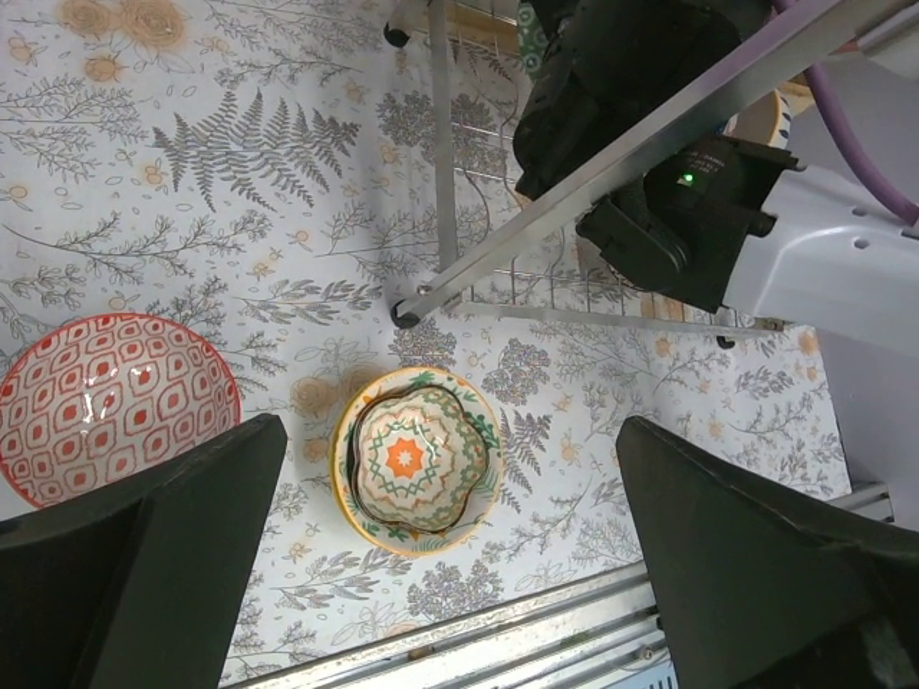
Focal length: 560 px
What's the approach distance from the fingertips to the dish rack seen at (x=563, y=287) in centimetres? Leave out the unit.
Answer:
30.9
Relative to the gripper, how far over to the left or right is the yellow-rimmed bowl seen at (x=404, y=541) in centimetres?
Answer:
left 3.4
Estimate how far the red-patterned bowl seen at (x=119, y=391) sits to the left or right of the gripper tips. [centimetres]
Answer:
left 21.0
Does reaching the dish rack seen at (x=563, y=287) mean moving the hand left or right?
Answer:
right
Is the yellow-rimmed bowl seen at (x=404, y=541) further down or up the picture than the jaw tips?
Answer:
down
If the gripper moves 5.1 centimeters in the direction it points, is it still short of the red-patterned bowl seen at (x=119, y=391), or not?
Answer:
yes
